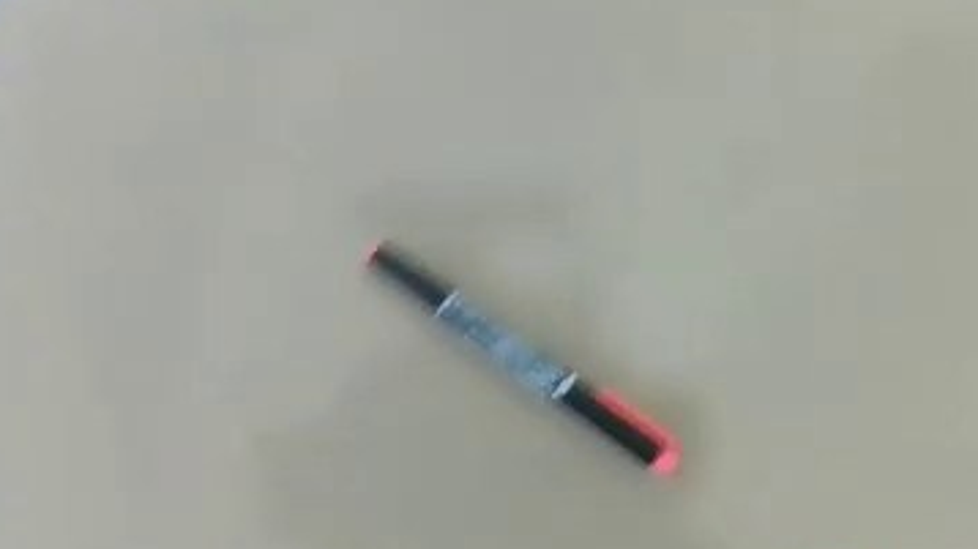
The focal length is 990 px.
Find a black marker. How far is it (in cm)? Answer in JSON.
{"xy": [542, 372], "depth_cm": 35.8}
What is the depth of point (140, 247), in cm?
37.2
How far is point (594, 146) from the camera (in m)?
0.36
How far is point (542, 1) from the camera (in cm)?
36.0
